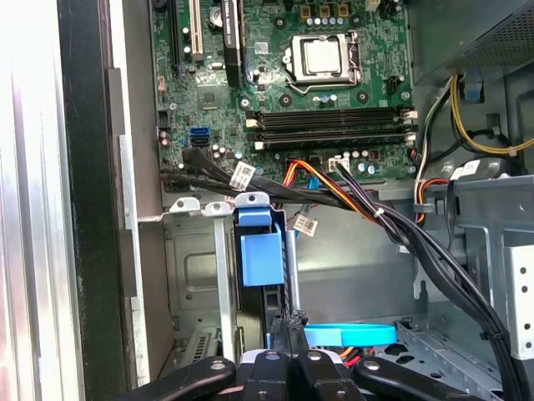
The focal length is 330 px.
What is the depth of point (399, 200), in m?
0.330
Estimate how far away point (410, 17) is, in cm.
32.9
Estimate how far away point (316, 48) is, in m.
0.312
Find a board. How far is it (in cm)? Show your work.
Location: (182, 89)
Edges: (157, 92), (410, 87)
Apparent size = sqrt((410 - 157)^2 + (92 - 87)^2) = 253 px
Real size: about 24.4 cm
Distance from the camera = focal length * real size / apparent size = 330 * 24.4 / 253 = 31.8 cm
